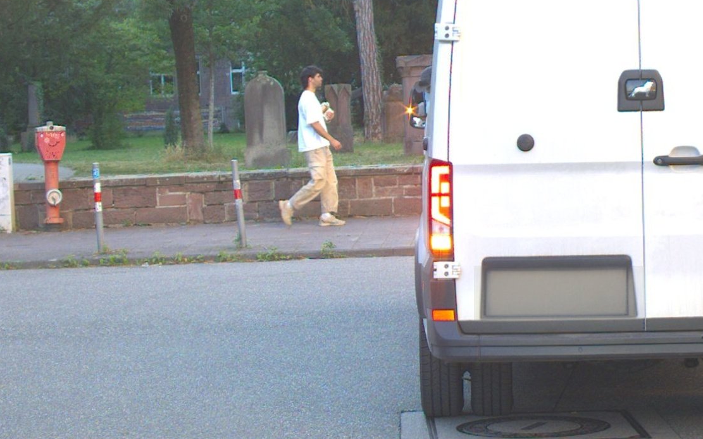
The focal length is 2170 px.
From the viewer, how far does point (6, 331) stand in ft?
51.1

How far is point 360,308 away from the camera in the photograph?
53.5 feet

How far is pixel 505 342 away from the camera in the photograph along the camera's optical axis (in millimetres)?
9429

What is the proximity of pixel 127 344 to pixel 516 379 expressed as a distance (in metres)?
4.82

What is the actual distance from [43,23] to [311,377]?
60.6m

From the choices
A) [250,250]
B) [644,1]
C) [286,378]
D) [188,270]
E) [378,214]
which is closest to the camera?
[644,1]

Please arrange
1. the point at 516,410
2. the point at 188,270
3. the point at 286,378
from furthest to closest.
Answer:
the point at 188,270, the point at 286,378, the point at 516,410

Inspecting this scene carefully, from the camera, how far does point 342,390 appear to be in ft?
38.3

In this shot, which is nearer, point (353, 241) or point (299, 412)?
point (299, 412)

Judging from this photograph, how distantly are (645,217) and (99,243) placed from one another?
50.7 feet

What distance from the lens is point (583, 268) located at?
30.7 ft

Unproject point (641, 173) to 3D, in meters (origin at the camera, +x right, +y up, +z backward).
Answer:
(1.25, 0.20, -9.30)

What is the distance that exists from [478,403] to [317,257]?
1214 cm

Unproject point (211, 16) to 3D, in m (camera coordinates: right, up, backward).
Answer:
(-3.00, 4.31, -46.35)

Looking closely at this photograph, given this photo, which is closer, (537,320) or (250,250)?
(537,320)

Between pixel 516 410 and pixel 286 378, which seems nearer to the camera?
pixel 516 410

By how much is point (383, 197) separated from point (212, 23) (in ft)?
69.3

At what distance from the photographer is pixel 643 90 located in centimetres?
929

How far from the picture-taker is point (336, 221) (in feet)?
84.0

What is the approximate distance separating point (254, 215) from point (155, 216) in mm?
1184

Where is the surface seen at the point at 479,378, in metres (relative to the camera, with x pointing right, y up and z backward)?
(0.57, -0.70, -9.65)

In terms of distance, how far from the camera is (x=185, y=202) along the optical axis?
85.6 ft

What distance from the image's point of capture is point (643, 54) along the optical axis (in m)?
9.29
